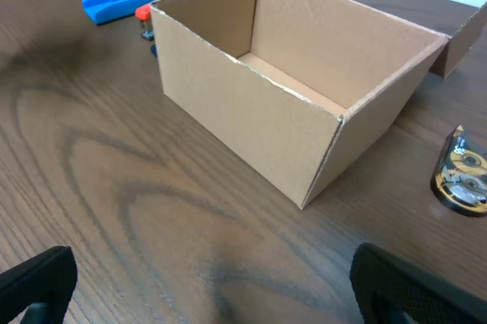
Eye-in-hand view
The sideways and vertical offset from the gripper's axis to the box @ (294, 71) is 9.0cm right and 2.6cm up.
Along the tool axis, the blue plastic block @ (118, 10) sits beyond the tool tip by 39.9cm.
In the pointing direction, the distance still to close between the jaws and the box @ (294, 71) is 25.8cm.
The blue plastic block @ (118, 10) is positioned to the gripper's left.
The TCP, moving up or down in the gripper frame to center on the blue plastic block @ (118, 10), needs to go 9.2cm up.
